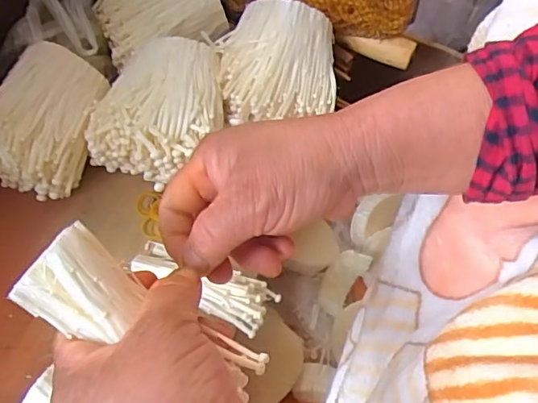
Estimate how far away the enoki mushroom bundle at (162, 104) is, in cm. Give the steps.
Opposite edges: (201, 42), (110, 172)
Physical span ≈ 14.5 cm
Span in pixels = √((201 − 110)² + (172 − 42)²) = 159 px
Focal length ≈ 520 px
Distance from the camera = focal length × physical span ÷ span in pixels = 520 × 14.5 ÷ 159 = 47.4 cm
